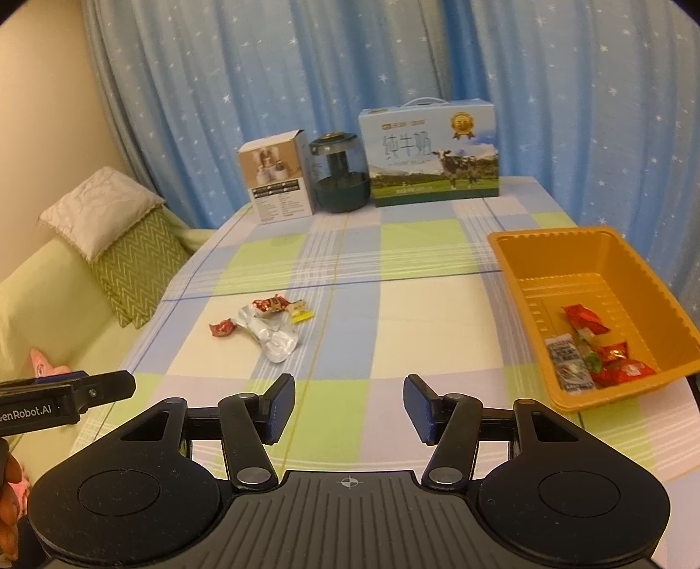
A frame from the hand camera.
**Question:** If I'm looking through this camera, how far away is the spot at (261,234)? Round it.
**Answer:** 0.69 meters

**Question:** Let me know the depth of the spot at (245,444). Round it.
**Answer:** 0.07 meters

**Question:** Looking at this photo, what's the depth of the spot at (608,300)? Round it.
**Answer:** 0.34 meters

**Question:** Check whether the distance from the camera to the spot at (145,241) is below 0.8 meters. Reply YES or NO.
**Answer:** NO

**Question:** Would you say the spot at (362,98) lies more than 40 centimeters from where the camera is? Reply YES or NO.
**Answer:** YES

